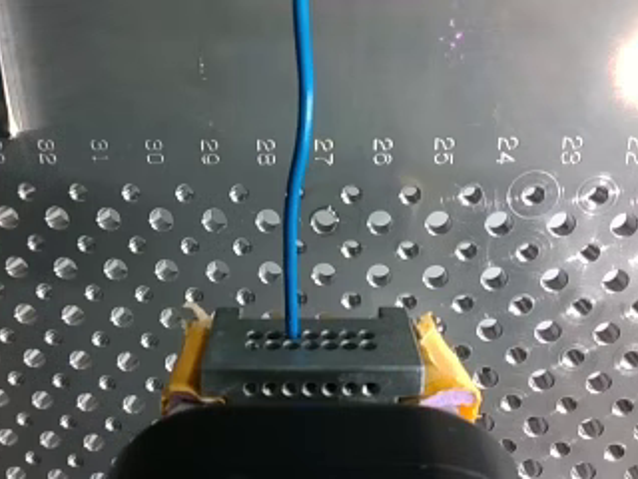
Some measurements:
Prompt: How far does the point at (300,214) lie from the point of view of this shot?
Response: Approx. 21.4cm

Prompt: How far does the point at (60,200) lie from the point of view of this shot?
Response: Approx. 22.0cm

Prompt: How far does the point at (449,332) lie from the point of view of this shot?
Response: Approx. 22.2cm

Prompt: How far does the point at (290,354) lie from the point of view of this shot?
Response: Approx. 10.7cm

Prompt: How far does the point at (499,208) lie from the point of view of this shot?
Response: Approx. 20.6cm

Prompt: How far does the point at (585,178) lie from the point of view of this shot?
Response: Approx. 20.0cm

